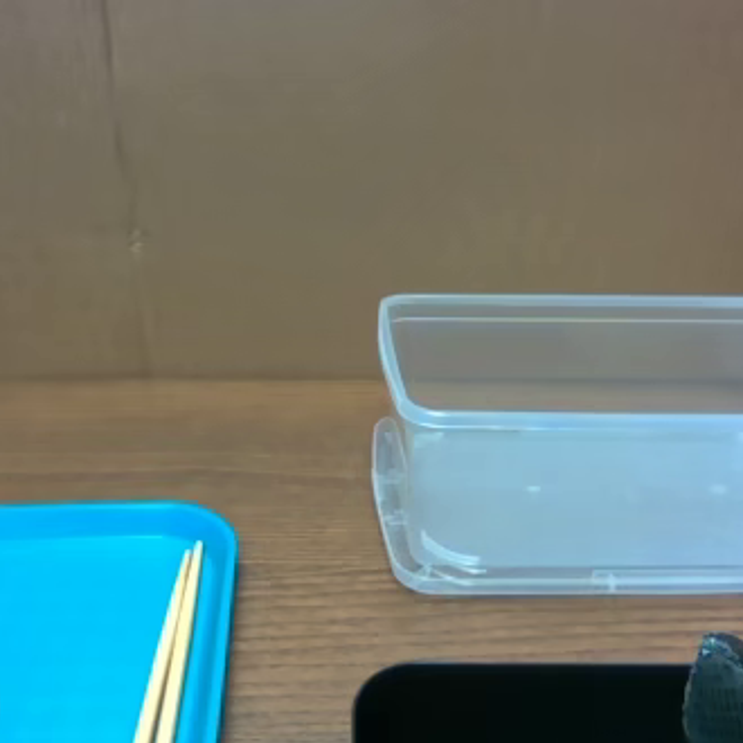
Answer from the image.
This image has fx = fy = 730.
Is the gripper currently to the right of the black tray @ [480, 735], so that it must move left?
No.
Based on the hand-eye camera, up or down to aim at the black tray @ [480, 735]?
Down.
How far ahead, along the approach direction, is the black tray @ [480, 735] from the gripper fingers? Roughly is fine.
14 cm.
